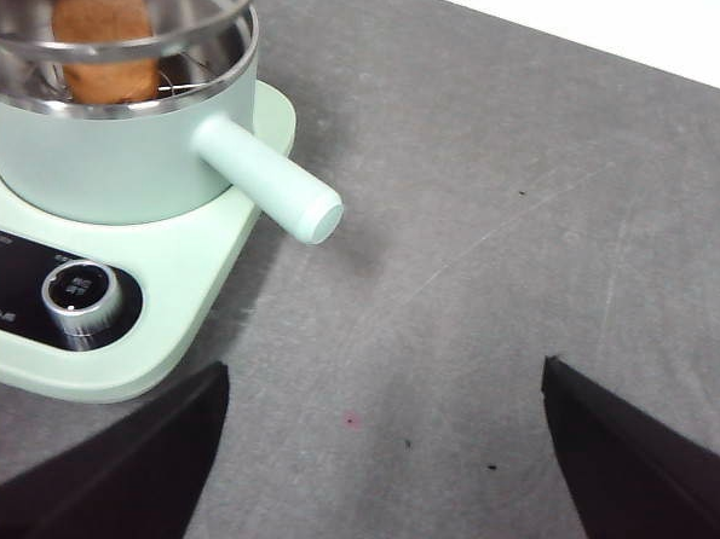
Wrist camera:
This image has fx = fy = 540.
Operator: Say the move that gets the fingers lined up with the orange-brown potato at (x=103, y=33). Report lengths in mm.
Robot: The sideways and vertical offset from the gripper's axis to the orange-brown potato at (x=103, y=33) is 147mm to the left and 73mm up.
Operator: At what distance from the camera does the orange-brown potato at (x=103, y=33) appear in mm?
Robot: Relative to the camera, the orange-brown potato at (x=103, y=33) sits at a depth of 286mm.
